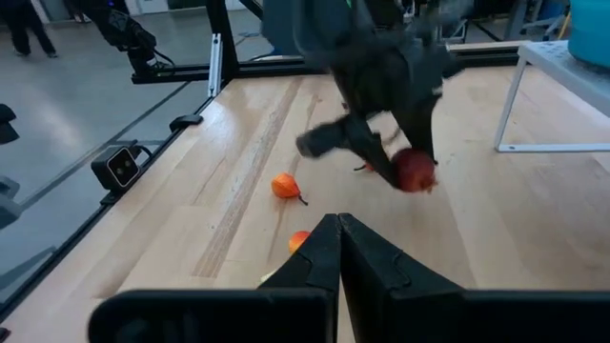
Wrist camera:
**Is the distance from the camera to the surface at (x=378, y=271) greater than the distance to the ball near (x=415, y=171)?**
No.

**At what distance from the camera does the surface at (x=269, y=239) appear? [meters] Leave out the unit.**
0.331

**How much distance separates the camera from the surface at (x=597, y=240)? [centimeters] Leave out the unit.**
28.9

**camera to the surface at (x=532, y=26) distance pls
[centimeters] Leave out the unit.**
315.3

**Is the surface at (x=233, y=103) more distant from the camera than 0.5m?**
Yes.

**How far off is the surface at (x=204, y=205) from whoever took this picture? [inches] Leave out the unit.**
15.2

